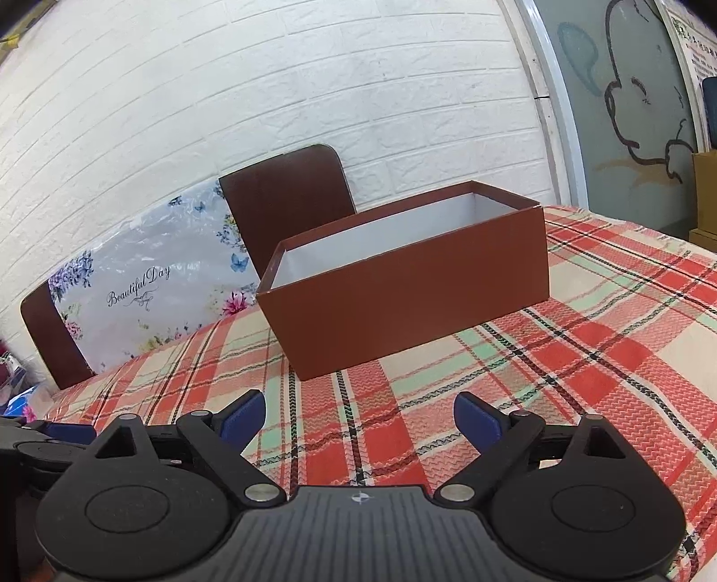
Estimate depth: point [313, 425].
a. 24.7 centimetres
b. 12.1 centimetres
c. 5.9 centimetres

a.

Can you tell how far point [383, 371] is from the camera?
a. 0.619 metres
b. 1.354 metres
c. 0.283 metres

c.

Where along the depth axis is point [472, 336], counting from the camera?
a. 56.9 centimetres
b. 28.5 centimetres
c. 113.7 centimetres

b.

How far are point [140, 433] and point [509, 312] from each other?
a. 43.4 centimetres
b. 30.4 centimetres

b.

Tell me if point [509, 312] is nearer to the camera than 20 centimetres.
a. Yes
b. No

b.

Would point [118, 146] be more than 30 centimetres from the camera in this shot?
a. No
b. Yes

b.

